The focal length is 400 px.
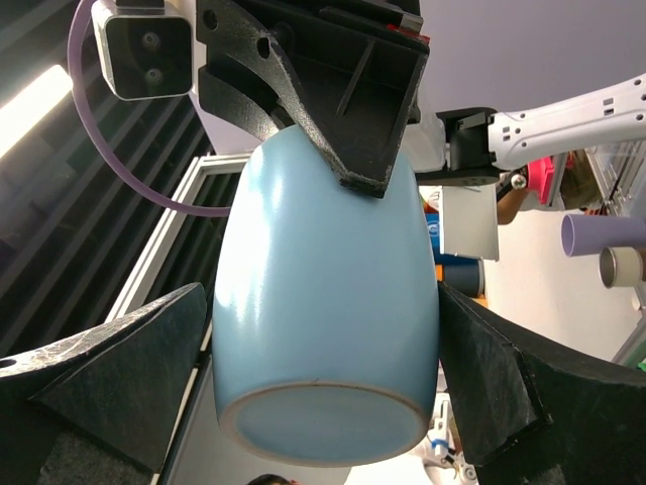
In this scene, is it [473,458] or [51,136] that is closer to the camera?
[473,458]

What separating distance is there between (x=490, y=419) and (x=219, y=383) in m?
0.07

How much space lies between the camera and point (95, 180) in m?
2.01

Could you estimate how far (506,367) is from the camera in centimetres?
8.4

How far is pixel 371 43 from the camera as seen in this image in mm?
157

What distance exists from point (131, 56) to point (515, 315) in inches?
97.33

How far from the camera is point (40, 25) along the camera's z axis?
5.735ft

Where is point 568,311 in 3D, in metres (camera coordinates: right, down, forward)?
(1.116, 0.334, 1.846)

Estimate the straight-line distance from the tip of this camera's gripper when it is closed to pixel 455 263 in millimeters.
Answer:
2704

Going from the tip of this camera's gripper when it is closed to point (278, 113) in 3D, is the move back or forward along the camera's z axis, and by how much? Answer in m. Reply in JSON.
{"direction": "forward", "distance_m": 0.021}

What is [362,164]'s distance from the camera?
121mm

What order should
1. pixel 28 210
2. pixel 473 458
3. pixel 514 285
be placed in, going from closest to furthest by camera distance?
pixel 473 458 < pixel 28 210 < pixel 514 285

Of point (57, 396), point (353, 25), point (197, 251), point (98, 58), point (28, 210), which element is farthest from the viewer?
point (197, 251)

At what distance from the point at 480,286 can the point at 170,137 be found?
2194 millimetres

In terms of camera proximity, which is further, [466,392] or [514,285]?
[514,285]

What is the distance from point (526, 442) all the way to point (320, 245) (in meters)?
0.07

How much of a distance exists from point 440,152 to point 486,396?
41.4 cm

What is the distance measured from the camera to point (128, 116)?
2.17 m

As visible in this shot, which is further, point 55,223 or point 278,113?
point 55,223

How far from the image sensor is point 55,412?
0.228ft

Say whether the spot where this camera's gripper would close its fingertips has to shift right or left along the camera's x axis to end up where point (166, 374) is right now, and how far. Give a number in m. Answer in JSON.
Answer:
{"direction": "left", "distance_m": 0.042}

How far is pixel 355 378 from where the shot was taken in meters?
0.09

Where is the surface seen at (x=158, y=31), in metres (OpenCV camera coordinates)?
(-0.087, -0.105, 0.197)

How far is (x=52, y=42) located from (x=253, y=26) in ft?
7.27

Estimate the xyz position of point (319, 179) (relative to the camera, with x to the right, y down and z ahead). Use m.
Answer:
(-0.004, -0.019, 0.125)

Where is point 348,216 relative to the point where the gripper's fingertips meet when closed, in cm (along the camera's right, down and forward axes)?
(1.0, -2.5, -3.4)

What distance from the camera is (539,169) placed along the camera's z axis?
4.489 feet
